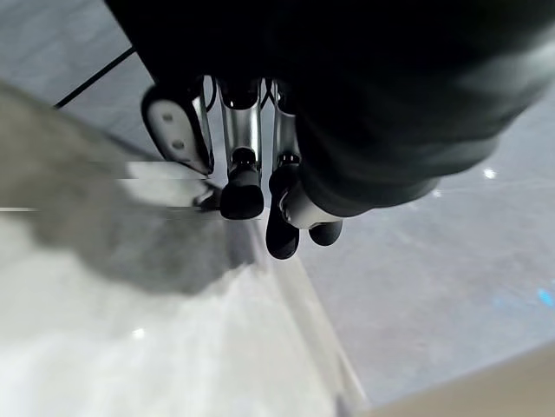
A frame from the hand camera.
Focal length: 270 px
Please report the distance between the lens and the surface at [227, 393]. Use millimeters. 93 mm
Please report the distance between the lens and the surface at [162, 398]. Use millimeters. 74 mm
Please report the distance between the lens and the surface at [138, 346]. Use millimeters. 78 mm
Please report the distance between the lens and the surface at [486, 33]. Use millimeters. 37 mm
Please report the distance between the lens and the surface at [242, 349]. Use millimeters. 110 mm
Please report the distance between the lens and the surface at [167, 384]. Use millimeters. 78 mm
